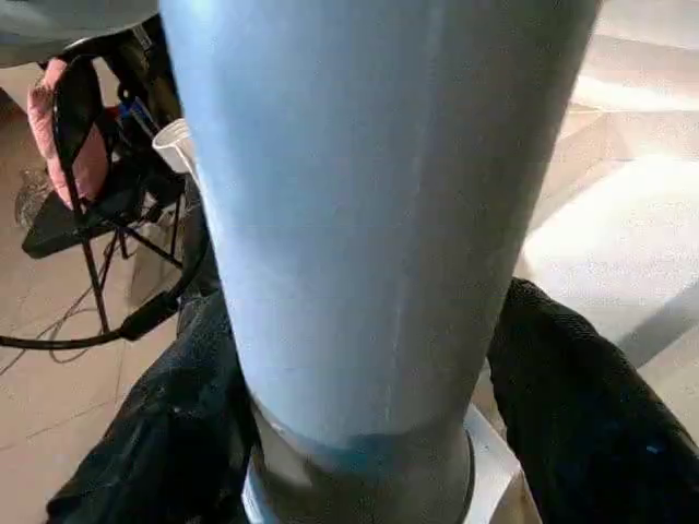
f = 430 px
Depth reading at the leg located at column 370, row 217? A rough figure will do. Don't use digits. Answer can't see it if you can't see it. forty-seven millimetres
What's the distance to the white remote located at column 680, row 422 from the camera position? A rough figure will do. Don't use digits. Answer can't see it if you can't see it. can't see it
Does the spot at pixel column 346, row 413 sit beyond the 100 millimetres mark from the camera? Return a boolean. false
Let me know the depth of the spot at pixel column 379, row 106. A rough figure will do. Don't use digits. forty-one millimetres
